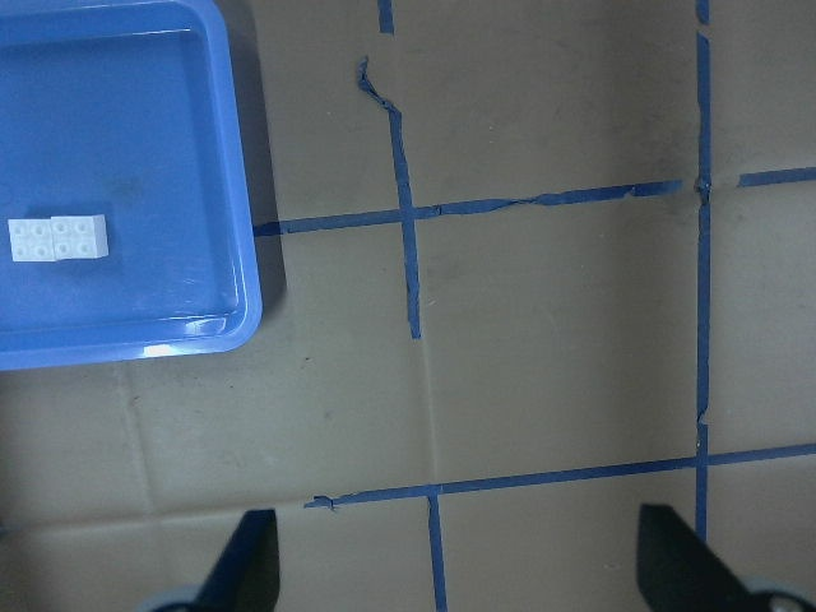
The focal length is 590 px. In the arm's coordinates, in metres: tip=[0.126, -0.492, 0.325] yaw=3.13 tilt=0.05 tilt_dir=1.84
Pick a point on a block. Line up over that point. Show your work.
Block: pixel (32, 245)
Where the gripper would land: (420, 318)
Gap right in the picture ~ -0.293 m
Gap up in the picture ~ 0.065 m
Picture right, in the arm's axes = (cos(yaw), sin(yaw)) = (cos(3.13), sin(3.13)) = (-1.000, 0.012)
Picture up, in the arm's axes = (-sin(yaw), cos(yaw)) = (-0.012, -1.000)
Move = gap right * picture right + gap up * picture up = -0.293 * (-1.000, 0.012) + 0.065 * (-0.012, -1.000) = (0.292, -0.069) m
Target = tip + move = (0.126, -0.492) + (0.292, -0.069) = (0.418, -0.561) m
Distance to move = sqrt(0.292**2 + (-0.069)**2) = 0.300 m
Already lined up (within 0.02 m)? 0.300 >= 0.02, so no
